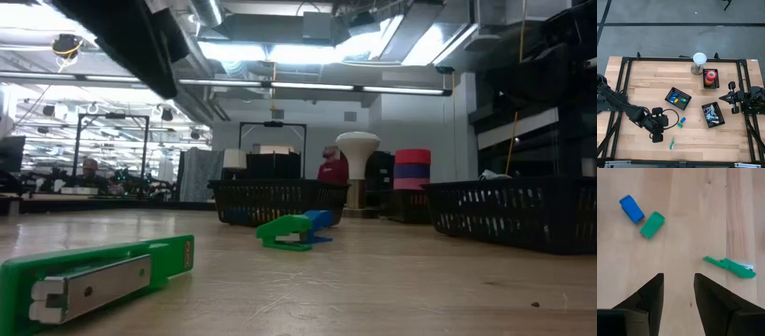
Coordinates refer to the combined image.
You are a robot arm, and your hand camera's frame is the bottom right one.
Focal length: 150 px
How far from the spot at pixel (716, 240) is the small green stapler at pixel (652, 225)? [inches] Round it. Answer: approximately 4in
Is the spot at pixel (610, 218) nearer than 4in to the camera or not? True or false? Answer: false
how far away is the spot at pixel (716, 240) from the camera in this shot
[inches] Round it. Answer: approximately 10in
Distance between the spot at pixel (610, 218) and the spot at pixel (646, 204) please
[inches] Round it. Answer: approximately 2in
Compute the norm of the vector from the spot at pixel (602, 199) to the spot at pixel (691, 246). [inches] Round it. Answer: approximately 6in
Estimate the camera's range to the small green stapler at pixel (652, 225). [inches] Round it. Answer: approximately 8in
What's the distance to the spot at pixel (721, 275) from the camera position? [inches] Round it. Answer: approximately 9in
